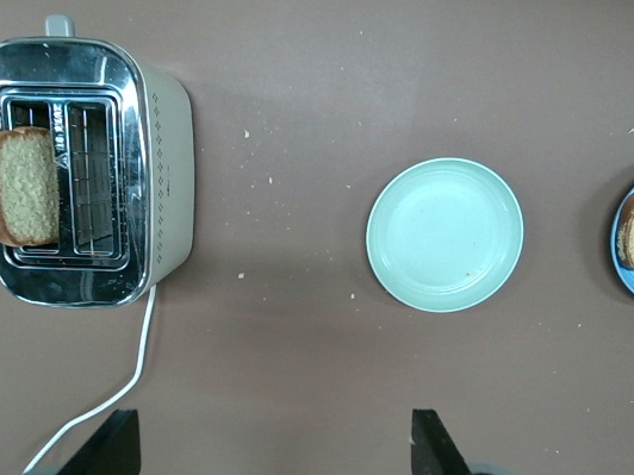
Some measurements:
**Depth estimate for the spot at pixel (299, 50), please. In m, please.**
around 0.567 m

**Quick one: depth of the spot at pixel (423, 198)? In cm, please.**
around 58.8 cm

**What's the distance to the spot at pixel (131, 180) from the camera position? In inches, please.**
around 16.2 in

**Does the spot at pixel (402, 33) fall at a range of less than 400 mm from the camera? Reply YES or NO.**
NO

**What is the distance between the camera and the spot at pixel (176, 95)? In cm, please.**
around 51.2 cm

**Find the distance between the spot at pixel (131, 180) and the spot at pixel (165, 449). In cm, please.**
around 43.9 cm

